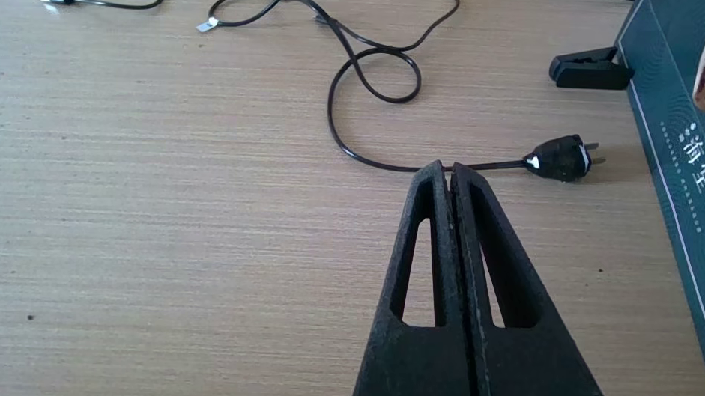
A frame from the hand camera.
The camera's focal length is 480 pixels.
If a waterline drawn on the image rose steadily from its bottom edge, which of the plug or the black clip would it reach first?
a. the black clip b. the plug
b
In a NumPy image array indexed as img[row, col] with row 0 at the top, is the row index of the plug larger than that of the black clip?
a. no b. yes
b
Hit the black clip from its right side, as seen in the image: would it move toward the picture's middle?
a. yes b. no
a
